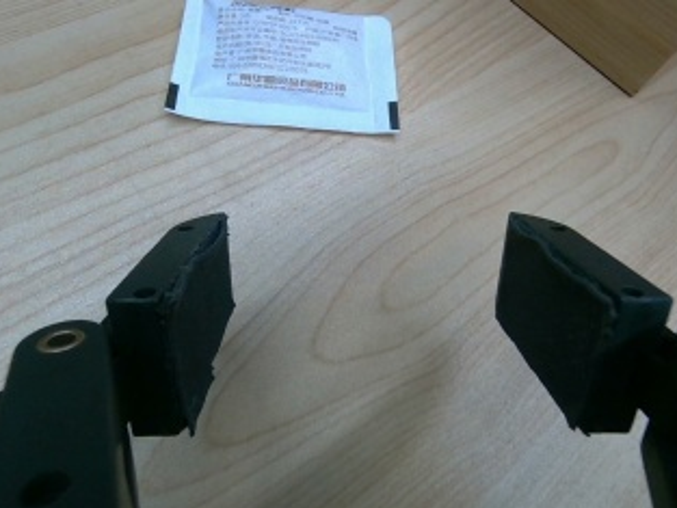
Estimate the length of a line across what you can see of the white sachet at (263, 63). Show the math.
Physical size ≈ 6.8 cm
Opposite edges: (176, 56), (394, 76)
Apparent size = √((394 − 176)² + (76 − 56)²) = 219 px
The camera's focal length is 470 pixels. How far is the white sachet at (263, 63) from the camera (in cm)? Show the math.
Distance = focal length × physical size ÷ apparent size = 470 × 6.8 ÷ 219 = 14.6 cm
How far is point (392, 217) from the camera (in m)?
0.130
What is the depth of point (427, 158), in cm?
14.2
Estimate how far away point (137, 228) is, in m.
0.118
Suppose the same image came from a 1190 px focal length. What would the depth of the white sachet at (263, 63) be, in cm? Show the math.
Distance = focal length × physical size ÷ apparent size = 1190 × 6.8 ÷ 219 = 36.9 cm
